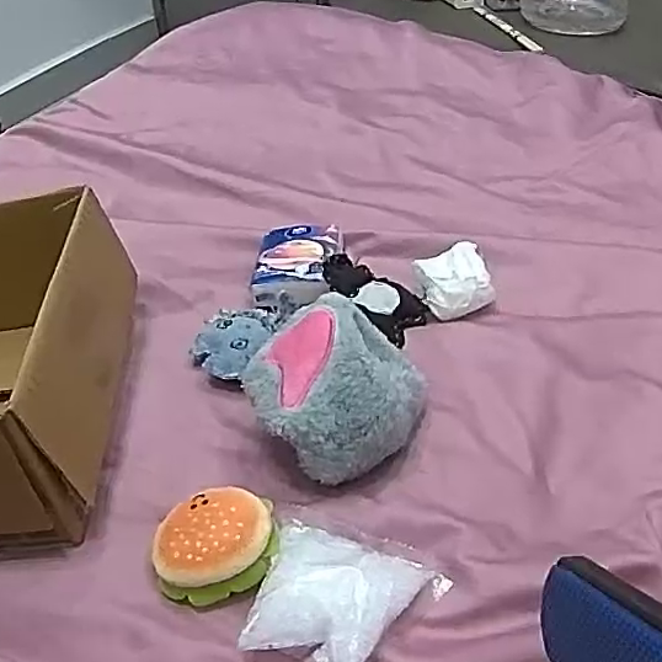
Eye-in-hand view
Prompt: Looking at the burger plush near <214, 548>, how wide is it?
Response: About 5.6 centimetres.

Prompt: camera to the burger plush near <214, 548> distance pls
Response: About 39.5 centimetres.

